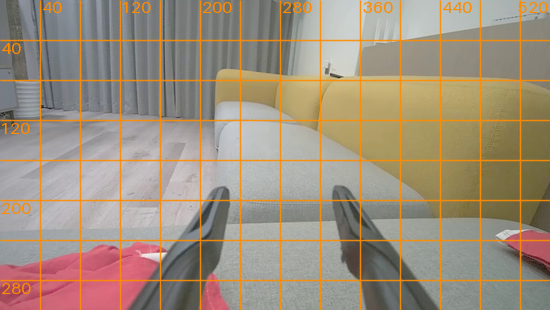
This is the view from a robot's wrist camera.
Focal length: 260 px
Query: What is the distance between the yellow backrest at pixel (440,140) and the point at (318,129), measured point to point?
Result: 0.93 metres.
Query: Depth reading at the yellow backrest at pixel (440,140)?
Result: 0.76 metres.
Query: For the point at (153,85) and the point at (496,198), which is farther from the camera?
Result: The point at (153,85).
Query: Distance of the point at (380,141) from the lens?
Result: 1.03 metres.
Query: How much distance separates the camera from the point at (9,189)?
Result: 1.16 metres.
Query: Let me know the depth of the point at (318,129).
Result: 1.66 metres.
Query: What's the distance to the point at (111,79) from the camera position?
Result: 3.14 metres.
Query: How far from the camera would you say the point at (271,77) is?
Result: 2.73 metres.
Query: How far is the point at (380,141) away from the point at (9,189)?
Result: 1.64 metres.
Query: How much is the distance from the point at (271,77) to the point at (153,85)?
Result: 1.53 metres.
